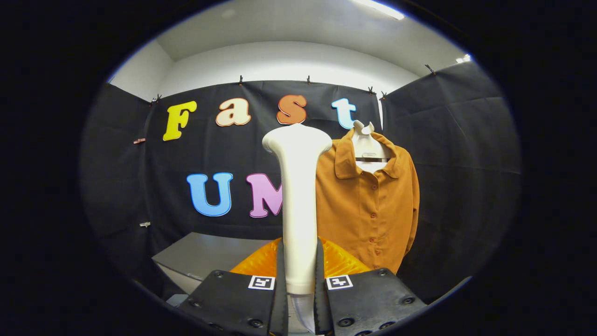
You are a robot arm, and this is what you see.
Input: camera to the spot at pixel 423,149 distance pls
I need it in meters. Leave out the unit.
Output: 0.711
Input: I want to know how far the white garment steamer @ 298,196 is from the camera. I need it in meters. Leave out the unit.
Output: 0.129
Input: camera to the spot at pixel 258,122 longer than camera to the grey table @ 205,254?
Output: Yep
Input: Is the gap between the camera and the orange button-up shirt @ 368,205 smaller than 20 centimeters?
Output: Nope
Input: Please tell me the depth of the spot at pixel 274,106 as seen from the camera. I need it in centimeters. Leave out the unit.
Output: 89.6
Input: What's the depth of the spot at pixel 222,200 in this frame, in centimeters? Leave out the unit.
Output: 82.4
